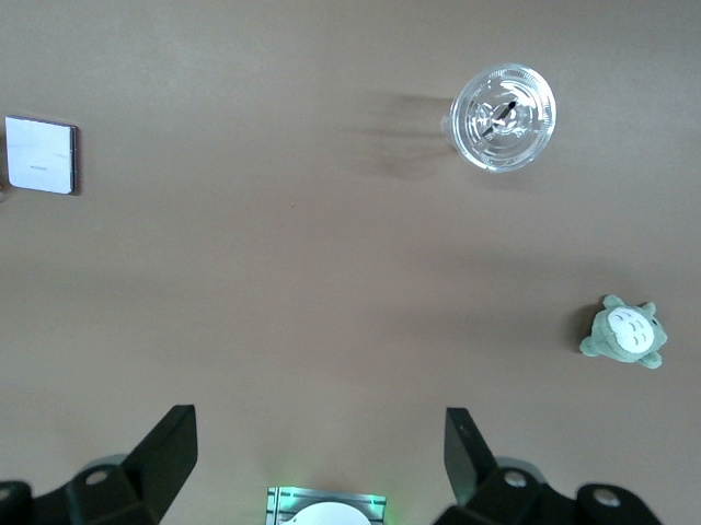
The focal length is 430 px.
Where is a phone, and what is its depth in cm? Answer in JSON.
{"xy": [43, 154], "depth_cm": 51.8}
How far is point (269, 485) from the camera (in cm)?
69.2
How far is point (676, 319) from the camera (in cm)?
61.9
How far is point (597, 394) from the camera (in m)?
0.652
